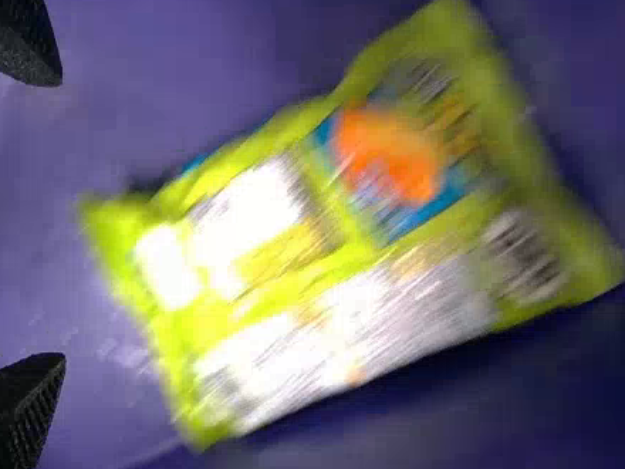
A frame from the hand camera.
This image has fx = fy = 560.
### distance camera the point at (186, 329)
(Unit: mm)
305 millimetres

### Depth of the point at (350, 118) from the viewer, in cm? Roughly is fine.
27 centimetres

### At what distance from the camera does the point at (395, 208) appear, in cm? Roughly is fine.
27 centimetres

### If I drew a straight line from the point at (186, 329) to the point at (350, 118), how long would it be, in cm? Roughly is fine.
14 centimetres

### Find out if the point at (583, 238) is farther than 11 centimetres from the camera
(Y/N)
Y

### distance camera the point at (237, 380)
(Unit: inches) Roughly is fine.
12 inches

